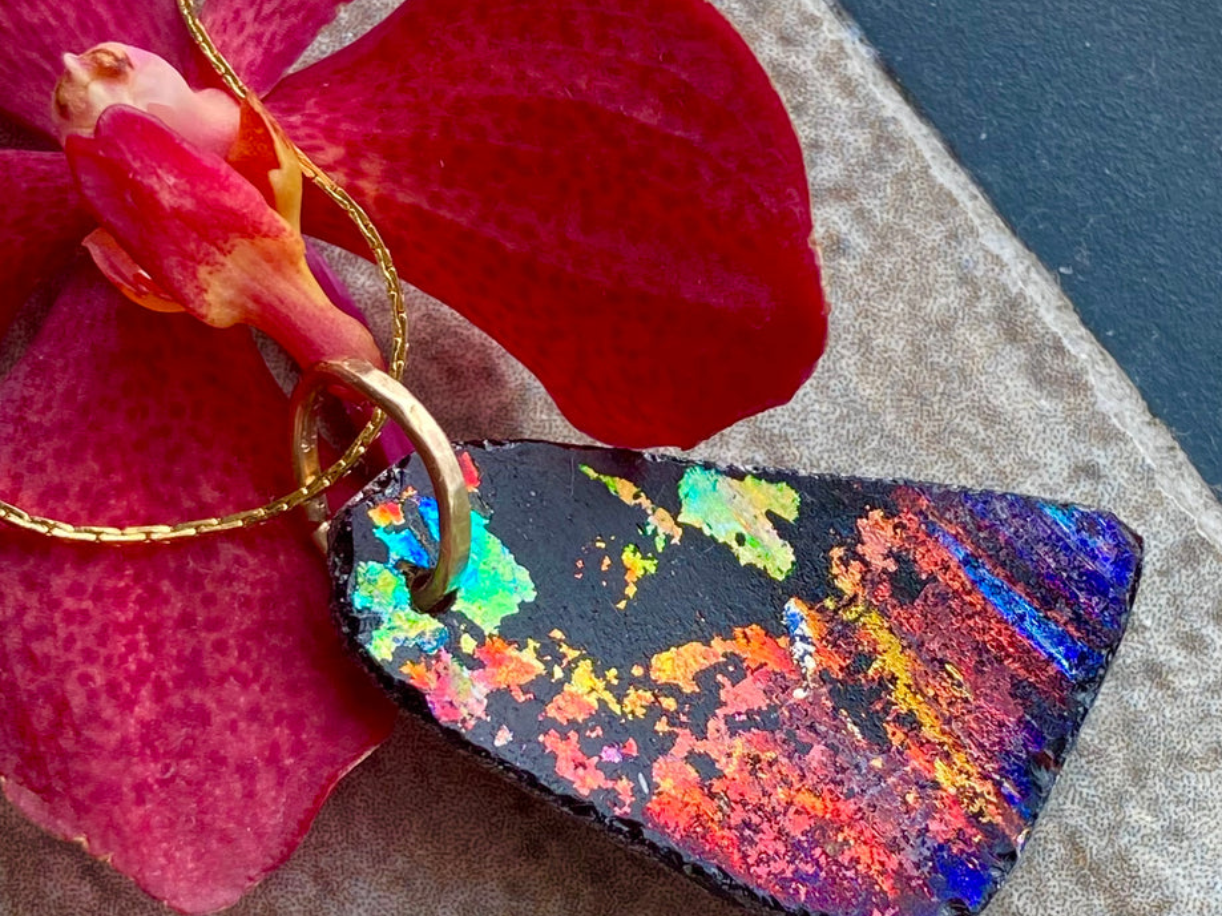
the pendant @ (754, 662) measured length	31 mm.
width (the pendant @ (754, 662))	17 mm.
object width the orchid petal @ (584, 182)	22 mm.
